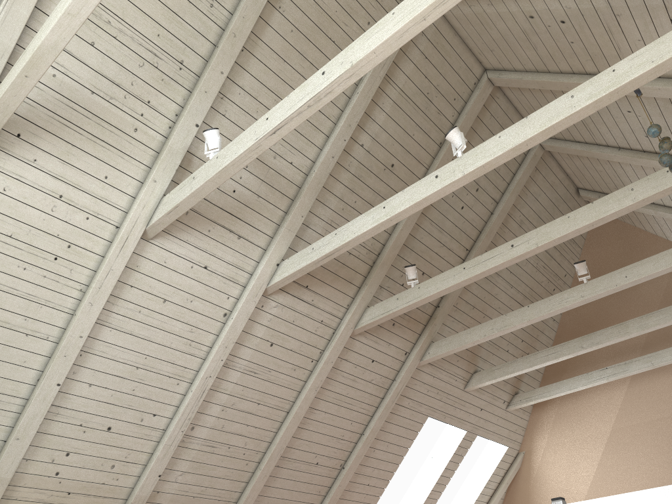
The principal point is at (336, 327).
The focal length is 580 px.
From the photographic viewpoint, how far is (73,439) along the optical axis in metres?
2.34

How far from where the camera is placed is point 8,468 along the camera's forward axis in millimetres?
2191

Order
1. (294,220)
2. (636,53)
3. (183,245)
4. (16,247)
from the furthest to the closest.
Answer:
(294,220)
(183,245)
(16,247)
(636,53)

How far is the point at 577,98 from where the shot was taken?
1773mm

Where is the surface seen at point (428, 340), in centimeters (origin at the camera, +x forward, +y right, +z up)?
(333, 54, -8)

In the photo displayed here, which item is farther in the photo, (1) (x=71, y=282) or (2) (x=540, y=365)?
(2) (x=540, y=365)

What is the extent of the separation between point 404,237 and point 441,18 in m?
0.99

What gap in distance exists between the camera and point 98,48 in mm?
1851

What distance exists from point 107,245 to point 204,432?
3.33 ft

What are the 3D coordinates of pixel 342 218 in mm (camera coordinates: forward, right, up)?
(2678, 29, 502)

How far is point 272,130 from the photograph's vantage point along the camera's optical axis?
175cm

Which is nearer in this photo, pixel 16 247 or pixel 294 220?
pixel 16 247

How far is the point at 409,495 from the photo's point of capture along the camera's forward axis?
4.17 metres

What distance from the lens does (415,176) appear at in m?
2.83

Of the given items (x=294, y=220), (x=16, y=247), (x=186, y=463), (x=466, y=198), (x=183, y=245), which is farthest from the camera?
(x=466, y=198)

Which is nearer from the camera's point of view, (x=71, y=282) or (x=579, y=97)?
(x=579, y=97)

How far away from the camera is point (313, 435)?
10.3ft

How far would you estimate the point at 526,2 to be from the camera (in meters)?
2.17

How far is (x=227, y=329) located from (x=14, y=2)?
1.35 meters

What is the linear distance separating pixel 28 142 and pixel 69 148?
4.7 inches

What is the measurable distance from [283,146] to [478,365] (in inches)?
82.2

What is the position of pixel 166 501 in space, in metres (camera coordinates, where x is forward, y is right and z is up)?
(2.74, -0.81, -0.83)

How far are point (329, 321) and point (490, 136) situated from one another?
1.29 m
